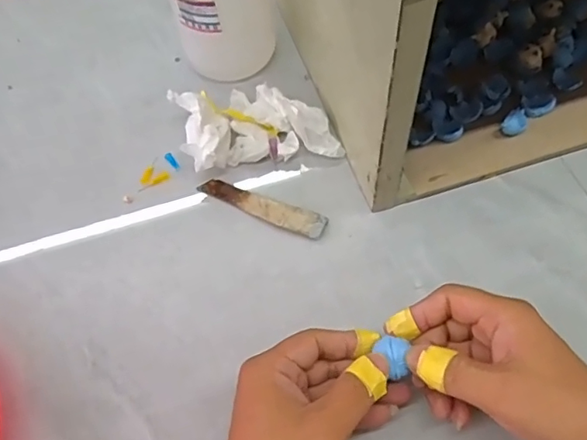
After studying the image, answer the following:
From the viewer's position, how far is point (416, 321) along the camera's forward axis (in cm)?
35.0

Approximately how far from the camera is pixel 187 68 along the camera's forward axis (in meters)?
0.56

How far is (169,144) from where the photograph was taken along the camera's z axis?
505mm

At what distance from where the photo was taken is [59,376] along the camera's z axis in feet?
1.32

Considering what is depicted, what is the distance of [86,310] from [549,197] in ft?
1.28

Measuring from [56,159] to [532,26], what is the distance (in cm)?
47.1

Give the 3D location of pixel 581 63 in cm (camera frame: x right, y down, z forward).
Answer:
(26.7, -14.5, 50.3)

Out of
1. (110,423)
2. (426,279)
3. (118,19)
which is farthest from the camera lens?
(118,19)

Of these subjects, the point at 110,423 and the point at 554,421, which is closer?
the point at 554,421

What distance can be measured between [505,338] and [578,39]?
33.6 centimetres

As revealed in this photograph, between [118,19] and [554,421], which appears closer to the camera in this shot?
[554,421]

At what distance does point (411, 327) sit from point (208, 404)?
0.16m

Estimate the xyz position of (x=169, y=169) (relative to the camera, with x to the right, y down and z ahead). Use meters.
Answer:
(-0.113, -0.046, 0.494)

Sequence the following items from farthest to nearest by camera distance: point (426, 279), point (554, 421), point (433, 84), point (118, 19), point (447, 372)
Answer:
point (118, 19) → point (433, 84) → point (426, 279) → point (447, 372) → point (554, 421)

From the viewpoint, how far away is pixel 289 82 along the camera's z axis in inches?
21.32

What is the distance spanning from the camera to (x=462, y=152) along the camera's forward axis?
468mm

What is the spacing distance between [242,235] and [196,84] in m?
0.18

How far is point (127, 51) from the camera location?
0.58 meters

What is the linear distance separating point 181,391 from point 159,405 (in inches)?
0.71

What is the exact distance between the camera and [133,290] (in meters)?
0.44

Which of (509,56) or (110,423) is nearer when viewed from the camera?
(110,423)

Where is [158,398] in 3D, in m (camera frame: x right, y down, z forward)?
(-0.097, 0.129, 0.392)

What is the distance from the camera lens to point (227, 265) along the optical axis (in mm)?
441
